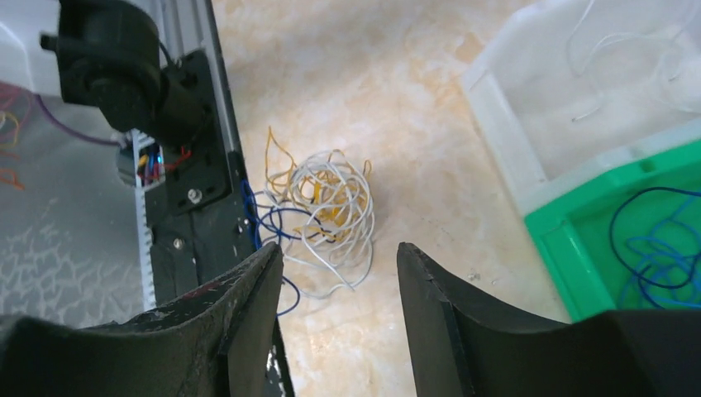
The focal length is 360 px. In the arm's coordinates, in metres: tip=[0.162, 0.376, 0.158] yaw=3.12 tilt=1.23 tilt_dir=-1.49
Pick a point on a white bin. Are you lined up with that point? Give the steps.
White bin: at (578, 115)
Spot straight below the gripper: (398, 287)
Offset right in the picture ≈ 0.149 m
Offset up in the picture ≈ 0.125 m
Picture right, in the arm's axes = (cos(yaw), sin(yaw)) = (cos(3.12), sin(3.12)) = (-1.000, 0.022)
Picture up, in the arm's axes = (-sin(yaw), cos(yaw)) = (-0.022, -1.000)
Move = offset right × picture right + offset up × picture up = 0.149 × (-1.000, 0.022) + 0.125 × (-0.022, -1.000) = (-0.152, -0.122) m
Goal = tip + move = (0.162, 0.376) + (-0.152, -0.122) = (0.010, 0.254) m
Length of the move = √((-0.152)² + (-0.122)²) = 0.195 m
Lined up (within 0.02 m)? 0.195 ≥ 0.02, so no
